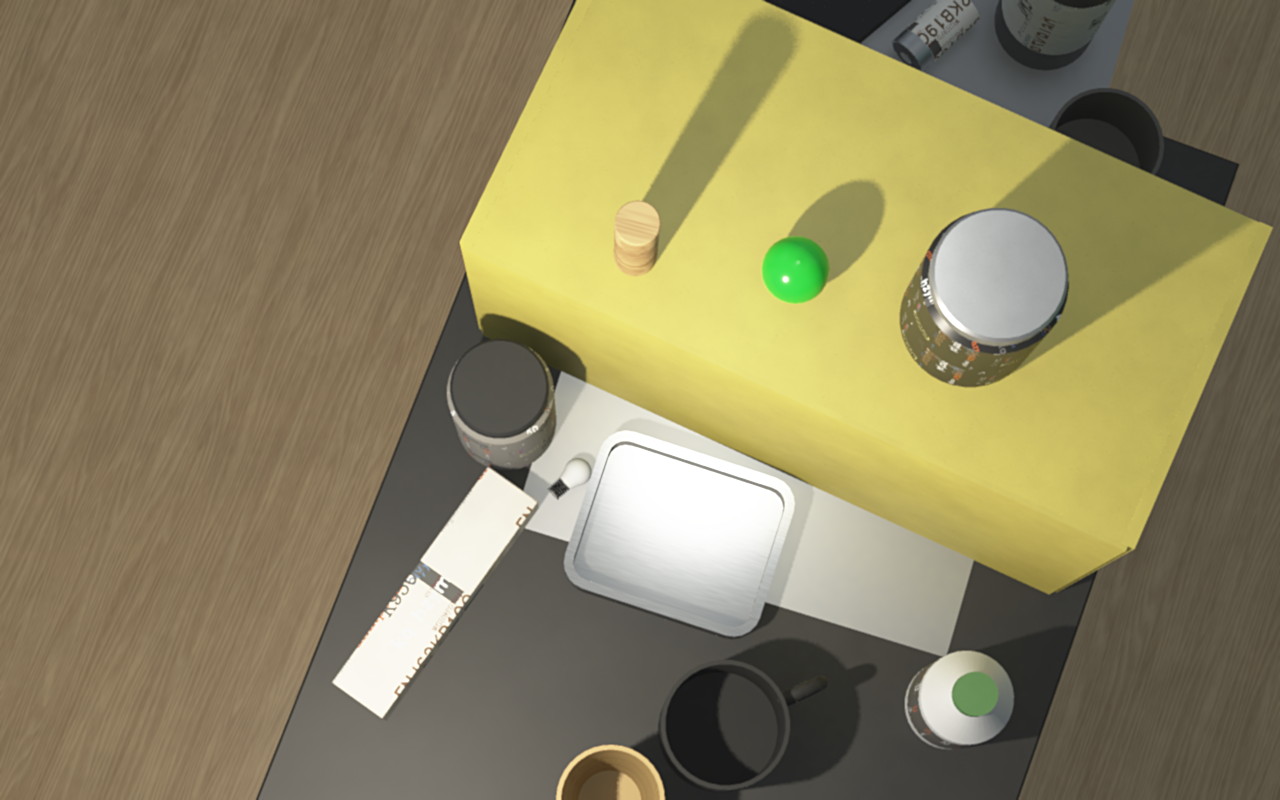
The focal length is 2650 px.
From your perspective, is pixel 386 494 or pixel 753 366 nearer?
pixel 753 366

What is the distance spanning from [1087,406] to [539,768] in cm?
50.2

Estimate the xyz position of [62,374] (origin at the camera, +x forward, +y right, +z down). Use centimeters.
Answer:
(275.9, -60.1, -2.7)

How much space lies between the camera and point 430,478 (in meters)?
1.95

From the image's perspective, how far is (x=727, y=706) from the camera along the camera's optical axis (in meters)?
1.92

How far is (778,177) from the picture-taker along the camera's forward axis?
66.73 inches

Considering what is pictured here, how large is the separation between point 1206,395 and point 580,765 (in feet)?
3.84

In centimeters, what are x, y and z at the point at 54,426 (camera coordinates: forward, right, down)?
(275.0, -60.7, 2.7)

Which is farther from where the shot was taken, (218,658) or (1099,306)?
(218,658)

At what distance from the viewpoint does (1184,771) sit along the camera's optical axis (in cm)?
270.9

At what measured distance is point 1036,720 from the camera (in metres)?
1.92

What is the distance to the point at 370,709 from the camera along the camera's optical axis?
1879mm

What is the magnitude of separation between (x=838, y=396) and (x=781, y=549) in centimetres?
26.7

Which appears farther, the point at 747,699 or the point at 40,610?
the point at 40,610

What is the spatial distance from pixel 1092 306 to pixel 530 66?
1243mm

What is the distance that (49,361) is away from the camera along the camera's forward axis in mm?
2761

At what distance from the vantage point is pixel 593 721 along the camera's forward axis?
191.9cm
